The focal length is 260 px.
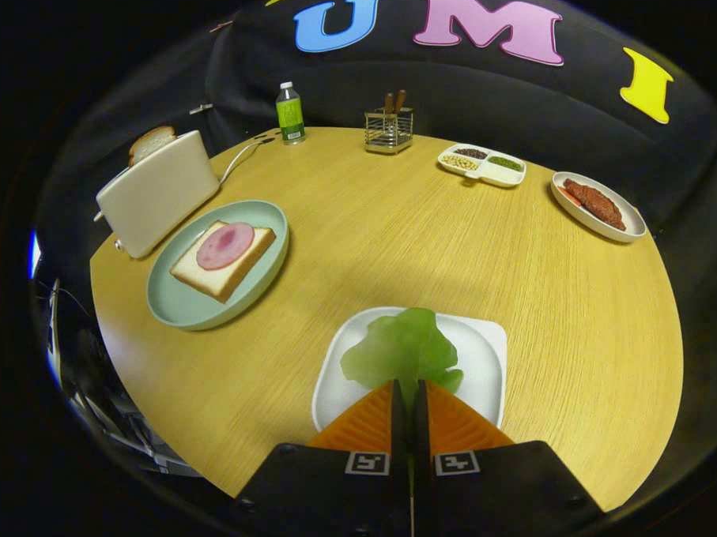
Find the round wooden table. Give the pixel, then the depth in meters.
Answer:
(533, 304), 0.207 meters

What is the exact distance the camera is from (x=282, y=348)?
20.9 centimetres

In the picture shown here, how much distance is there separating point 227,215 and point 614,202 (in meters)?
0.674

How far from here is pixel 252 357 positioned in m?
0.205

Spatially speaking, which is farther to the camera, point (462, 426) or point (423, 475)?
point (462, 426)

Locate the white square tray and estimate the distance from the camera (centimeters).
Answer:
(481,359), 17.5 centimeters

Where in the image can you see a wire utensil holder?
(388,129)

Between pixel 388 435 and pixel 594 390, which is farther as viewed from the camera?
pixel 594 390

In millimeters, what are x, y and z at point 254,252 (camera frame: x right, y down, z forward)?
(-117, -22, 275)

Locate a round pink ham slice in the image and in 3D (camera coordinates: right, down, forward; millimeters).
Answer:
(225, 245), at (-160, -33, 280)

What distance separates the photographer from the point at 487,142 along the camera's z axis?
20.83 inches

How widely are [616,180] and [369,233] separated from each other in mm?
678

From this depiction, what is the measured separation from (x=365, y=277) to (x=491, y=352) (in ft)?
0.465

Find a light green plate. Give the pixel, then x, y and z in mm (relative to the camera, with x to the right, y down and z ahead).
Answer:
(193, 308), at (-188, 45, 243)

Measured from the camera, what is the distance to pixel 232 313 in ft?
0.714

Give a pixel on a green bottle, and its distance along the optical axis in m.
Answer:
(289, 113), 0.521 m

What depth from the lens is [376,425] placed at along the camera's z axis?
3.58 inches

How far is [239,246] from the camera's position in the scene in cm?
27.6

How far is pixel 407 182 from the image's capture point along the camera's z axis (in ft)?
1.263

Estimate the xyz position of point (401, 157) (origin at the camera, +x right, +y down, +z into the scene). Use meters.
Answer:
(0.073, -0.251, 0.462)

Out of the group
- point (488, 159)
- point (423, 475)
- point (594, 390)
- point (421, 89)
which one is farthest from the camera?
point (421, 89)

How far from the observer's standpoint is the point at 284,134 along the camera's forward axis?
570 millimetres

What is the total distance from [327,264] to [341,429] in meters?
0.204
